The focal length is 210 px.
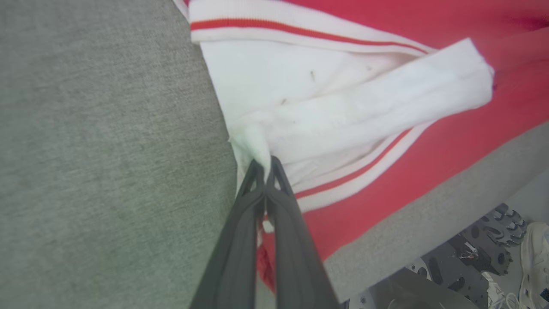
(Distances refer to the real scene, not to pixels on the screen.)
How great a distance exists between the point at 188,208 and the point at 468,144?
0.648 feet

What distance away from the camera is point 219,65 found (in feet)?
0.361

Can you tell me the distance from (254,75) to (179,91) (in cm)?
3.9

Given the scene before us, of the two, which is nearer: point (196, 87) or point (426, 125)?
point (196, 87)

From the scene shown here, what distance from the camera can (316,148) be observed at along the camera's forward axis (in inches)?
4.45

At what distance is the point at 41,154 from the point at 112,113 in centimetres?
3.6

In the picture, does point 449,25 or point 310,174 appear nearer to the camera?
point 310,174

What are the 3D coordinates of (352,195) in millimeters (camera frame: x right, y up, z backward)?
(48, -29, -128)

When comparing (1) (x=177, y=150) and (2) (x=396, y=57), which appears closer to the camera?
(1) (x=177, y=150)

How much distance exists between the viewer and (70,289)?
94mm

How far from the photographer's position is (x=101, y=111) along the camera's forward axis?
9.7cm

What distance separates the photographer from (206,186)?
0.355 feet

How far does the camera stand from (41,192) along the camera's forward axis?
0.091 metres

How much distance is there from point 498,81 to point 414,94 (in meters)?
0.103

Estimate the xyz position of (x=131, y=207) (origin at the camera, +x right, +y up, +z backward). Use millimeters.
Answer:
(-69, -29, -100)

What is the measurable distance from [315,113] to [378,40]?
0.070 metres

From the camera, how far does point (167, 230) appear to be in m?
0.104

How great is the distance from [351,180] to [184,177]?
0.095 meters

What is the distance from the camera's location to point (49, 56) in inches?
3.66

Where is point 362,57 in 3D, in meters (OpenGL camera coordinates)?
(0.056, 0.057, -0.131)

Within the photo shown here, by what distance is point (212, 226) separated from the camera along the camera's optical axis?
0.110 m
